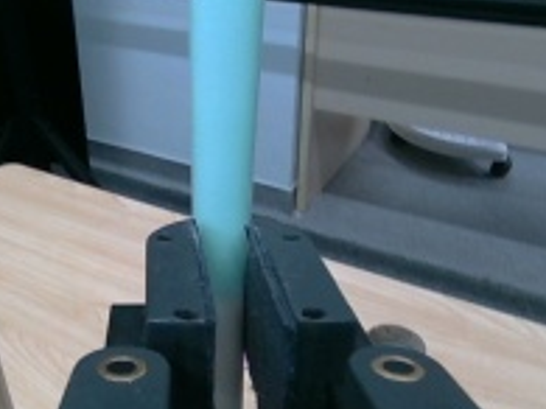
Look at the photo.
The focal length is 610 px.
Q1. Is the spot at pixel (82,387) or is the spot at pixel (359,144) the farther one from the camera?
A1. the spot at pixel (359,144)

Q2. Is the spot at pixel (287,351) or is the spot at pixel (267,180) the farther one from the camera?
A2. the spot at pixel (267,180)

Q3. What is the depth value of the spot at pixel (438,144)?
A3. 1.96 metres

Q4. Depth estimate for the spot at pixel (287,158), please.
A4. 1.71 metres

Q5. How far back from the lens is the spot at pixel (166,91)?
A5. 1.76 metres

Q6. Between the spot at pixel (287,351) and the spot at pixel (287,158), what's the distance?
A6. 1.64 metres

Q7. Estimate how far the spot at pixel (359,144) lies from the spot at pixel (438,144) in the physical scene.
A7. 0.26 metres

